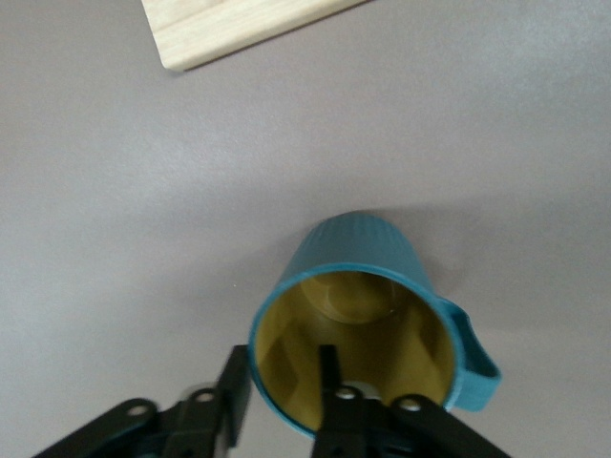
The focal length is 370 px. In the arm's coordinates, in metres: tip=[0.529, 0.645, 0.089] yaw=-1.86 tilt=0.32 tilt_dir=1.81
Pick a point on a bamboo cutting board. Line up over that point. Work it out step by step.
Bamboo cutting board: at (196, 32)
Where the gripper would land: (283, 364)
Gap right in the picture ≈ -0.072 m
Gap up in the picture ≈ 0.153 m
Picture right, in the arm's axes = (cos(yaw), sin(yaw)) = (cos(-1.86), sin(-1.86)) = (-0.285, -0.958)
Picture up, in the arm's axes = (-sin(yaw), cos(yaw)) = (0.958, -0.285)
Move = gap right × picture right + gap up × picture up = -0.072 × (-0.285, -0.958) + 0.153 × (0.958, -0.285) = (0.167, 0.025) m
New position = tip + move = (0.529, 0.645) + (0.167, 0.025) = (0.696, 0.670) m
Length of the move = √(0.167² + 0.025²) = 0.169 m
Lined up before the move (within 0.02 m)? 0.169 ≥ 0.02, so no
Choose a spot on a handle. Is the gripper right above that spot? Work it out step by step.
Handle: at (482, 377)
Where the gripper would land: (283, 364)
Gap right in the picture ≈ 0.089 m
Gap up in the picture ≈ -0.014 m
Picture right, in the arm's axes = (cos(yaw), sin(yaw)) = (cos(-1.86), sin(-1.86)) = (-0.285, -0.958)
Picture up, in the arm's axes = (-sin(yaw), cos(yaw)) = (0.958, -0.285)
Move = gap right × picture right + gap up × picture up = 0.089 × (-0.285, -0.958) + (-0.014) × (0.958, -0.285) = (-0.039, -0.081) m
New position = tip + move = (0.529, 0.645) + (-0.039, -0.081) = (0.490, 0.564) m
Length of the move = √((-0.039)² + (-0.081)²) = 0.090 m
Lined up (within 0.02 m)? 0.090 ≥ 0.02, so no
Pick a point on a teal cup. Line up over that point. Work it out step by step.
Teal cup: at (355, 291)
Where the gripper would land: (283, 364)
Gap right in the picture ≈ 0.021 m
Gap up in the picture ≈ 0.005 m
Picture right, in the arm's axes = (cos(yaw), sin(yaw)) = (cos(-1.86), sin(-1.86)) = (-0.285, -0.958)
Picture up, in the arm's axes = (-sin(yaw), cos(yaw)) = (0.958, -0.285)
Move = gap right × picture right + gap up × picture up = 0.021 × (-0.285, -0.958) + 0.005 × (0.958, -0.285) = (-0.001, -0.022) m
New position = tip + move = (0.529, 0.645) + (-0.001, -0.022) = (0.528, 0.623) m
Length of the move = √((-0.001)² + (-0.022)²) = 0.022 m
Lined up before the move (within 0.02 m)? 0.022 ≥ 0.02, so no
